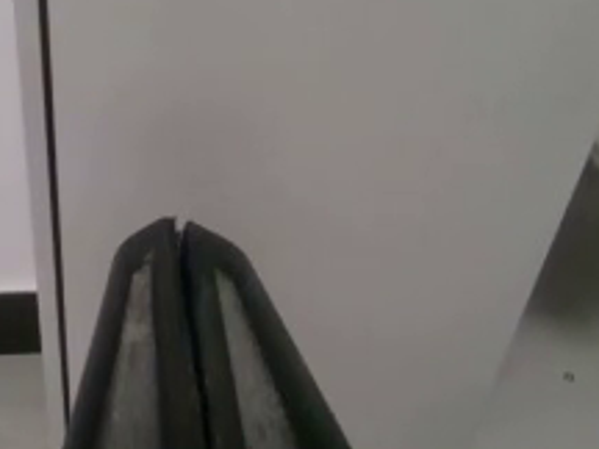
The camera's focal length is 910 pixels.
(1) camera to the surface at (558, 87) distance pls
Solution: 388 millimeters
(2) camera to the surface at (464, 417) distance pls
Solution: 517 millimeters
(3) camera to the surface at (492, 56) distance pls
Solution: 371 millimeters
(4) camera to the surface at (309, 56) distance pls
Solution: 348 millimeters
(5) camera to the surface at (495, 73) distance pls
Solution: 376 millimeters
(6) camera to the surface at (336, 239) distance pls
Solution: 410 millimeters
